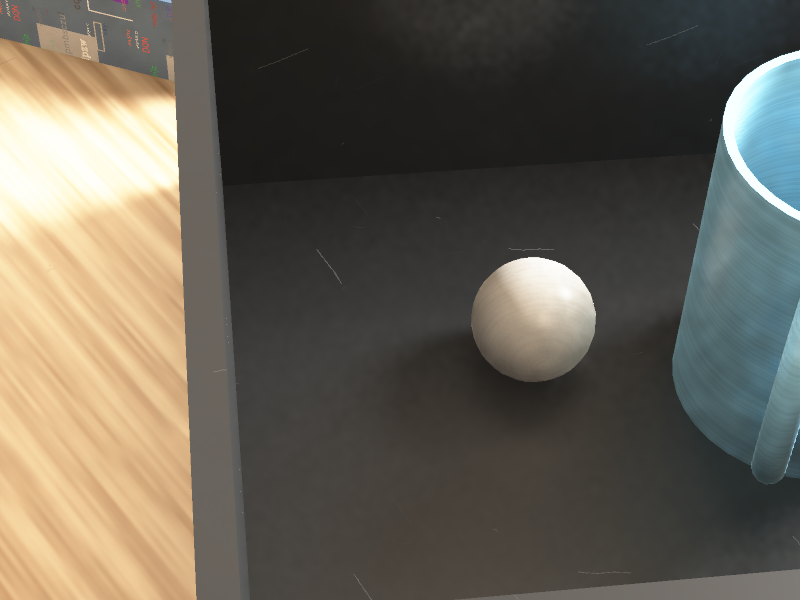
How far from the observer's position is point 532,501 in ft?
1.74

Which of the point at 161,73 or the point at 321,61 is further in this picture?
the point at 161,73

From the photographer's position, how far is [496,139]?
620 mm

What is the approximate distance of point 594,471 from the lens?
1.769 ft

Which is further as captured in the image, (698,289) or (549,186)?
(549,186)

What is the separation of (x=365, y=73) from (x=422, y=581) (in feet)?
0.59

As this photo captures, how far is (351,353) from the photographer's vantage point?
570 millimetres

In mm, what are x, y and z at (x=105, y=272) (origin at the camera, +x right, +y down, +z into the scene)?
(-101, -9, 596)

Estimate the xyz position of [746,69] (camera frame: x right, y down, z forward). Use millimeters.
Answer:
(122, -81, 609)

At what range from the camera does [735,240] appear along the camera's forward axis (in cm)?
49.1

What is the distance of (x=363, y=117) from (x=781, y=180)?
5.80 inches

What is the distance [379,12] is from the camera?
57.1 centimetres

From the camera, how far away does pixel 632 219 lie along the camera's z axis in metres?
0.61

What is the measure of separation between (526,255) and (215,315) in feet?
0.85

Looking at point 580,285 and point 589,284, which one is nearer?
point 580,285

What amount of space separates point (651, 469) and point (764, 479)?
0.05 m

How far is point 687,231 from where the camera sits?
610 millimetres
